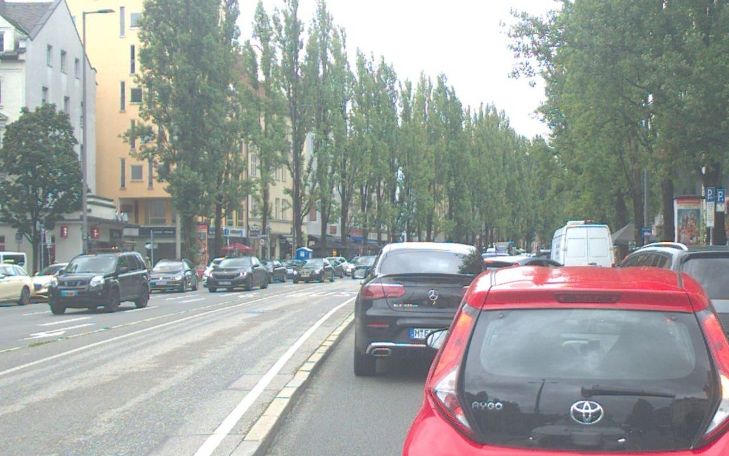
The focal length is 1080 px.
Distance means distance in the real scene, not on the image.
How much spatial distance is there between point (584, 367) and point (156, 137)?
238 ft

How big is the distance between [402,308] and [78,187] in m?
62.6

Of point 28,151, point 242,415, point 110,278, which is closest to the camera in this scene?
point 242,415

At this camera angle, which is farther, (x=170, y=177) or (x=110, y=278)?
(x=170, y=177)

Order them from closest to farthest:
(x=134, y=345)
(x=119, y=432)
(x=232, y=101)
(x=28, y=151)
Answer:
(x=119, y=432)
(x=134, y=345)
(x=28, y=151)
(x=232, y=101)

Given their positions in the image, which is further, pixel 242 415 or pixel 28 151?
pixel 28 151

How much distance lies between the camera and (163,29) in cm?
7342

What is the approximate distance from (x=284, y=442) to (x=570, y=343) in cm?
381

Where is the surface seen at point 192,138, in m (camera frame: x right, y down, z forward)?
(-11.94, -5.93, 76.54)

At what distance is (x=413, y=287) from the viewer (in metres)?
12.4

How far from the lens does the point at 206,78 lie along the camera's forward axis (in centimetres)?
8141

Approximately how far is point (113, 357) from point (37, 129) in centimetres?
5893

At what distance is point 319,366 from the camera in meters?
13.6

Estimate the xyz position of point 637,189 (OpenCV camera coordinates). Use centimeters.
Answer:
(1356, -184, 5270)

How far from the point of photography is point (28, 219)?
76235mm

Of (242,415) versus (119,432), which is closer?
(119,432)

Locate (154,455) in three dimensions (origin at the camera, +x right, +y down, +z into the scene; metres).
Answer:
(-1.49, 1.54, 7.77)

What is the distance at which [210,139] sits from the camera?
75.4m

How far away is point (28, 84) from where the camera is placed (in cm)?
7689

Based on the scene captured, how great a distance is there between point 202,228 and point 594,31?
5048 centimetres

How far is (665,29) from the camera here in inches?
1158

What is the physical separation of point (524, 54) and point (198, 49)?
49024 millimetres

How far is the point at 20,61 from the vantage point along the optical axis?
251 ft
